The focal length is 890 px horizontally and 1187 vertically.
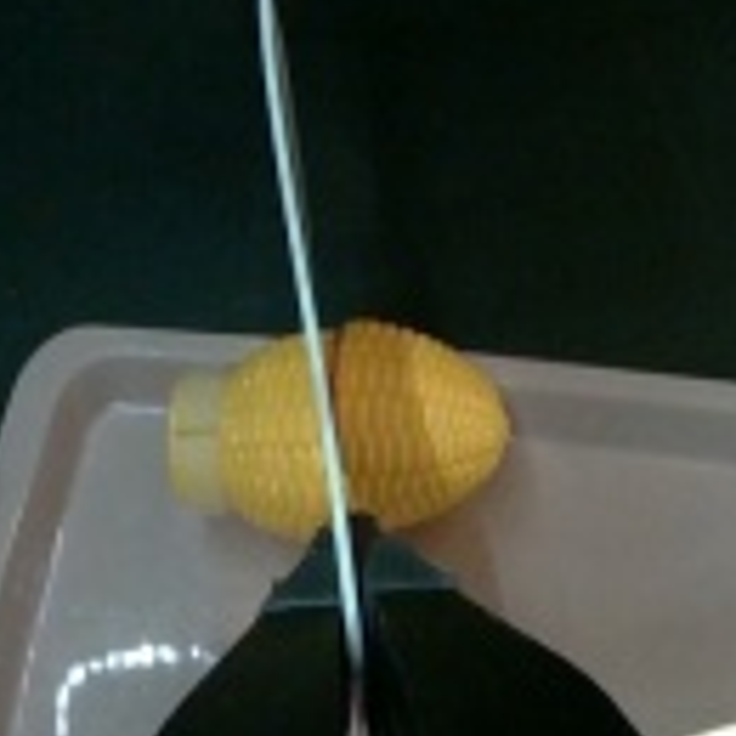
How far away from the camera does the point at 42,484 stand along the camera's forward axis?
8.85 inches

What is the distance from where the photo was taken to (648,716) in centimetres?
20.8

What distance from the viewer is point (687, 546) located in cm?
22.4

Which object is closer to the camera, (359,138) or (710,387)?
(710,387)

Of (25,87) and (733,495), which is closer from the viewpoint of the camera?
(733,495)

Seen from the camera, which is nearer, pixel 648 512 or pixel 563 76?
pixel 648 512

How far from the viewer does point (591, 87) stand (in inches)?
11.21

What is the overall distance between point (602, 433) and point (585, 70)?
10.0 centimetres

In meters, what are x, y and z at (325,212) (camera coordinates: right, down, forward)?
(-0.013, -0.034, 0.266)

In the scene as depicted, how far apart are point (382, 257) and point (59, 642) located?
11.8 centimetres

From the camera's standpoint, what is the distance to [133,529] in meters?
0.227

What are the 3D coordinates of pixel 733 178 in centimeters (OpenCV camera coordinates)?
(10.9, -4.2, 27.1)

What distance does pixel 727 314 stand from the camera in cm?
25.2

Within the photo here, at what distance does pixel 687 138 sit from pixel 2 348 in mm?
208

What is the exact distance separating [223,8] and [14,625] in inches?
6.60

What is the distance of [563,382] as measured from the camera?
0.763ft

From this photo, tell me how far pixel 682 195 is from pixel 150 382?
16.0 cm

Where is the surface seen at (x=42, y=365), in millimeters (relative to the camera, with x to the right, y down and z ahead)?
(-88, 0, 237)

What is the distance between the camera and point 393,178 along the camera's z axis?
10.67 inches

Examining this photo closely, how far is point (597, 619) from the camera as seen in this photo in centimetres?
21.7

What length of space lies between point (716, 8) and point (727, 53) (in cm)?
1.5
